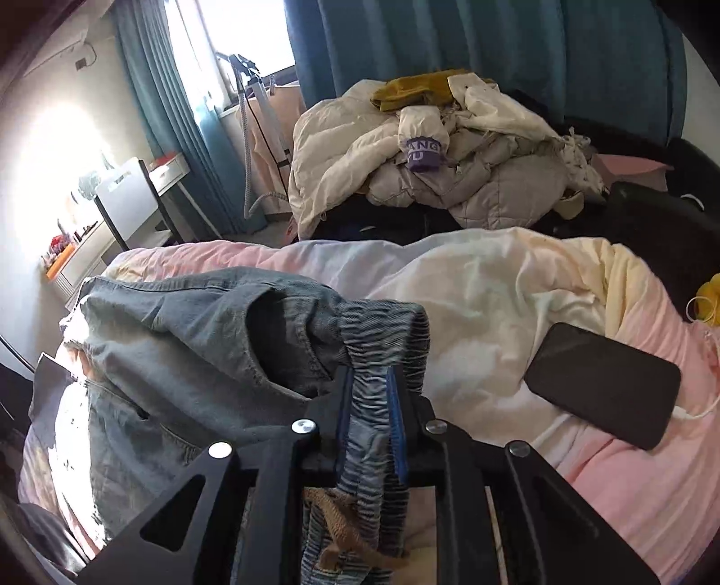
<question>How much farther into the scene does point [525, 163] lie than point [561, 406]? Reply in plain English.</question>
<answer>Point [525, 163] is farther by 359 millimetres.</answer>
<question>How much farther into the scene does the desk at [169, 174] lie than point [434, 289]? Reply in plain English.</question>
<answer>The desk at [169, 174] is farther by 992 millimetres.</answer>
<question>How much farther into the scene does point [177, 160] lie than point [590, 392]? Reply in plain English.</question>
<answer>Point [177, 160] is farther by 1117 millimetres.</answer>
<question>does the camera sit more than 100 millimetres from point [444, 335]</question>
<answer>Yes</answer>
<question>distance from camera to point [484, 325]? Reply in plain English.</question>
<answer>Somewhere near 235 millimetres.</answer>
